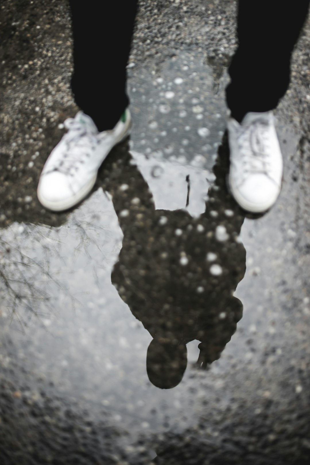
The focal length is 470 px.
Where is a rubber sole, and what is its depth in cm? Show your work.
Position in the image: (85, 188)
Edge pixels: (50, 210), (131, 124)
Size in pixels = √((131 - 50)² + (210 - 124)²) = 118 px
Physical size ≈ 23.9 cm
Depth = focal length × physical size / size in pixels = 470 × 23.9 / 118 = 95.2 cm
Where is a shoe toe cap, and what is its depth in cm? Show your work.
Position in the image: (257, 194)
Edge pixels: (235, 199), (280, 188)
Size in pixels = √((280 - 235)² + (199 - 188)²) = 46 px
Physical size ≈ 9.0 cm
Depth = focal length × physical size / size in pixels = 470 × 9.0 / 46 = 92.0 cm
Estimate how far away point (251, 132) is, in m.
0.976
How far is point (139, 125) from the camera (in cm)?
108.0
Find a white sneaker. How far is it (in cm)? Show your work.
Position in the image: (78, 161)
Edge pixels: (44, 206), (127, 108)
Size in pixels = √((127 - 44)² + (206 - 108)²) = 128 px
Physical size ≈ 26.1 cm
Depth = focal length × physical size / size in pixels = 470 × 26.1 / 128 = 95.8 cm
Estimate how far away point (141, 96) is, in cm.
112.4
